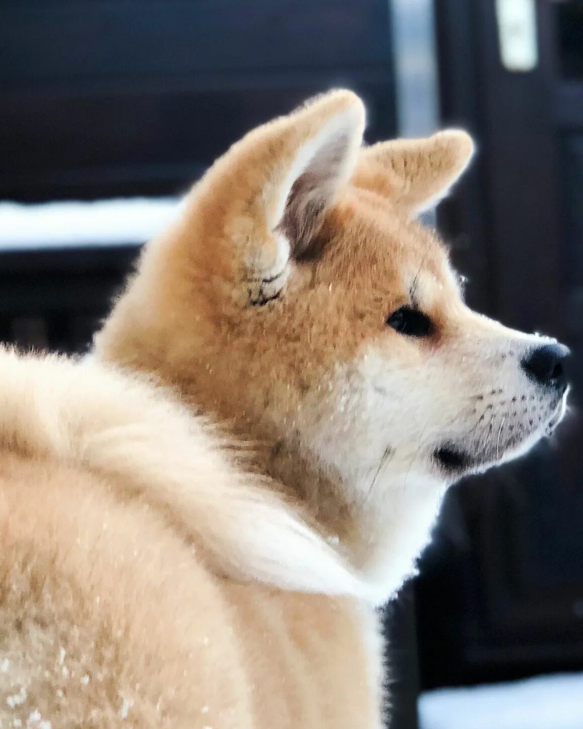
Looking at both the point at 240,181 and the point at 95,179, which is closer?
the point at 240,181

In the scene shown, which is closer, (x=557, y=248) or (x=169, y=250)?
(x=169, y=250)

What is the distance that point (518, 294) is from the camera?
3.11 m

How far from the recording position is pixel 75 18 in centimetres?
319

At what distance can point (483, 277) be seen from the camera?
3.12 metres

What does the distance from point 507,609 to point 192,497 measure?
2.18 meters

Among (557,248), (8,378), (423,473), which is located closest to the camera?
(8,378)

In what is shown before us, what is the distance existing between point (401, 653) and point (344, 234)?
58.1 inches

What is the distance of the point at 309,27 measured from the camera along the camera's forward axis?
127 inches

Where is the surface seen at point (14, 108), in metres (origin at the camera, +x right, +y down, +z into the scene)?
(-0.63, -0.58, 3.16)

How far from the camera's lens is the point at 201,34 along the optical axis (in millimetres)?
3208

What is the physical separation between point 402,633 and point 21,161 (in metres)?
1.39

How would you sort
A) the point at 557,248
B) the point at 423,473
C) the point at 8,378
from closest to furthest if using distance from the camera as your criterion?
1. the point at 8,378
2. the point at 423,473
3. the point at 557,248

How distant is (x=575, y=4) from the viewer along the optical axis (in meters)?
3.22

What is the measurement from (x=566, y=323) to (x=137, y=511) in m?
2.32

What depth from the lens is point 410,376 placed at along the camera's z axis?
4.14 feet

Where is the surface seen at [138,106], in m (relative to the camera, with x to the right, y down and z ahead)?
(-0.35, -0.59, 3.18)

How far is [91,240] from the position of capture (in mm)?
2563

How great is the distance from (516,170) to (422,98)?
0.95 ft

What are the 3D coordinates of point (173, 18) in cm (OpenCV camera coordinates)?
(-27, -79, 321)

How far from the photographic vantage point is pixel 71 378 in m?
1.01

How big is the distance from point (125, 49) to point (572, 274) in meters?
1.14

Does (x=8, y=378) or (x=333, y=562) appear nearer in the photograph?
(x=8, y=378)
